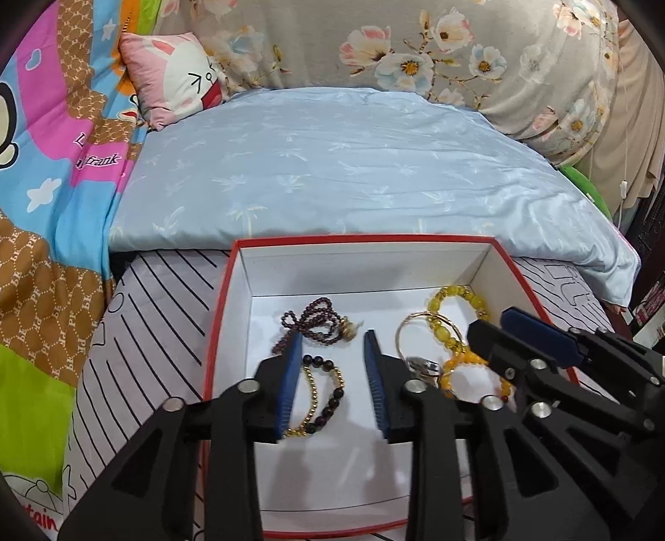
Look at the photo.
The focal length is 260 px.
Query: Depth estimate for point [483, 457], please.
[1] 10.1 cm [2] 1.1 cm [3] 4.9 cm [4] 2.3 cm
Result: [3]
Query: What depth does the camera see point [386, 64] at?
[1] 44.9 cm [2] 69.2 cm
Result: [2]
Query: Of point [293, 89] and point [338, 452], which sits deeper in the scene?
[1] point [293, 89] [2] point [338, 452]
Result: [1]
Query: Estimate the real-world distance between point [292, 258] and point [338, 452].
[1] 43.3 cm [2] 25.0 cm [3] 14.4 cm [4] 8.3 cm
Result: [3]
Query: Tell me the distance from the camera to point [365, 237].
[1] 11.9 cm [2] 7.3 cm [3] 4.5 cm [4] 19.2 cm
Result: [4]
Query: Compared with point [346, 55], is point [292, 258] closer to the camera?
[1] Yes [2] No
Result: [1]
